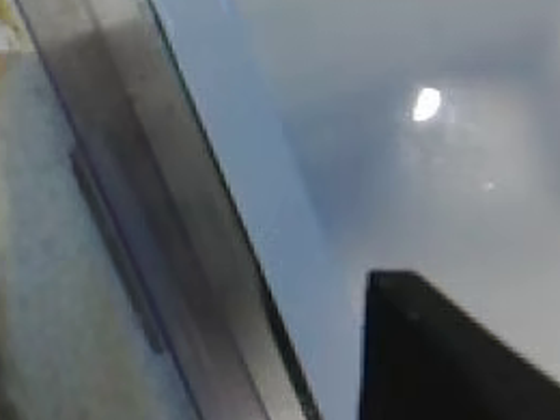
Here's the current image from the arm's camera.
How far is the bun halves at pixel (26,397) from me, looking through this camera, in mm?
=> 131 mm
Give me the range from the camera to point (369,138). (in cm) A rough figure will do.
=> 20 cm
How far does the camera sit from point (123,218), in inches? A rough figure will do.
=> 8 in
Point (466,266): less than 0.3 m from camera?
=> yes
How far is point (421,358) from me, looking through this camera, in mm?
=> 101 mm
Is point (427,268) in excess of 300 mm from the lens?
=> no
